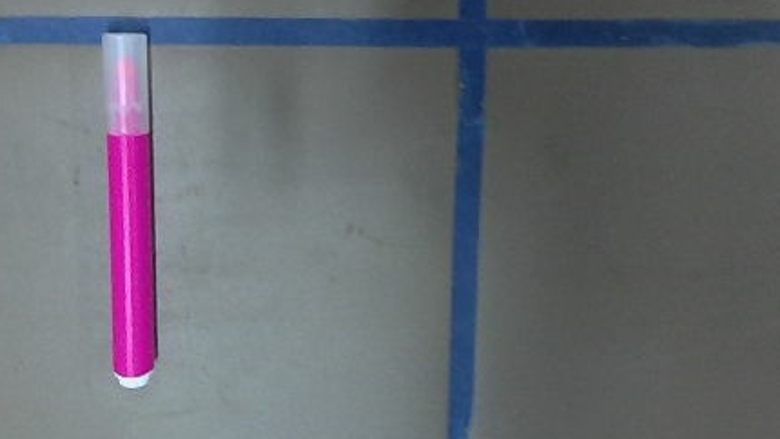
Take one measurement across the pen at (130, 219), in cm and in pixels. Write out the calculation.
Real span ≈ 13.3 cm
Endpoints: (125, 32), (135, 386)
Span in pixels = √((135 − 125)² + (386 − 32)²) = 354 px
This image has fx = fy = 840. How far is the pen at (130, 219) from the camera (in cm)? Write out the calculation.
Depth = focal length × real span / span in pixels = 840 × 13.3 / 354 = 31.6 cm
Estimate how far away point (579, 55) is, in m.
0.303
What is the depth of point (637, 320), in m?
0.325
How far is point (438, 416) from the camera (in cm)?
33.5
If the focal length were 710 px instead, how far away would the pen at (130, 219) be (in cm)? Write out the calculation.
Depth = focal length × real span / span in pixels = 710 × 13.3 / 354 = 26.7 cm
